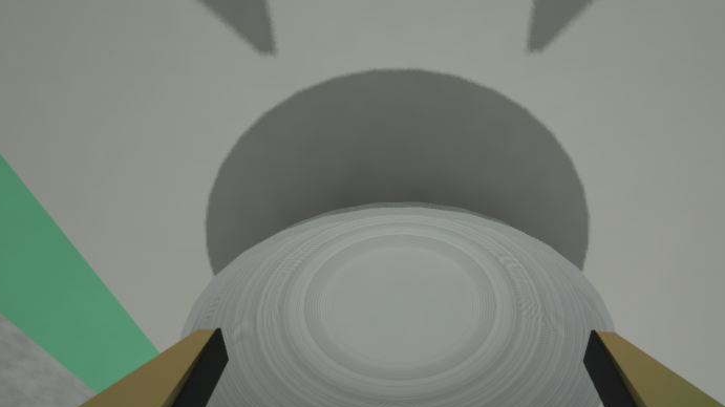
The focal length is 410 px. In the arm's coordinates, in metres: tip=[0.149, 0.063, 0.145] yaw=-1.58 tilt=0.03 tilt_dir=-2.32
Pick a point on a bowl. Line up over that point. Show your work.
Bowl: pixel (401, 334)
Going straight down, the gripper lands at: (403, 212)
Error right in the image ≈ 0.000 m
Error up in the image ≈ -0.090 m
Image right, in the arm's axes = (cos(yaw), sin(yaw)) = (cos(-1.58), sin(-1.58)) = (-0.009, -1.000)
Image up, in the arm's axes = (-sin(yaw), cos(yaw)) = (1.000, -0.009)
Move = error right × image right + error up × image up = 0.000 × (-0.009, -1.000) + (-0.090) × (1.000, -0.009) = (-0.090, 0.001) m
New position = tip + move = (0.149, 0.063) + (-0.090, 0.001) = (0.059, 0.064) m
Length of the move = √((-0.090)² + 0.001²) = 0.090 m
Lined up before the move (within 0.02 m)? 0.090 ≥ 0.02, so no
